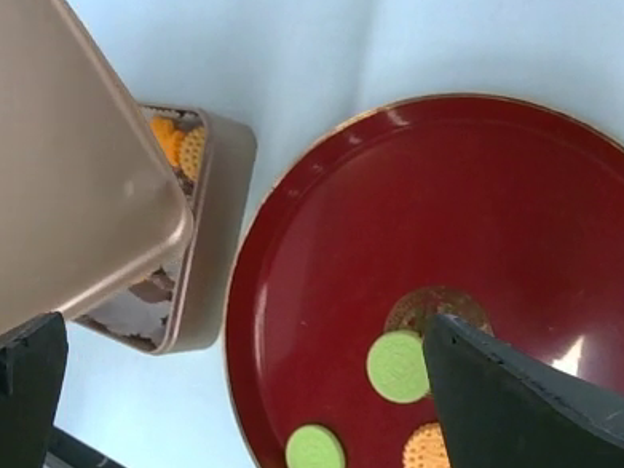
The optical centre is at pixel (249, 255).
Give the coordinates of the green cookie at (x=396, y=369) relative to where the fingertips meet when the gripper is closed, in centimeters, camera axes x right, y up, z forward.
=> (9.4, -5.6, 24.5)
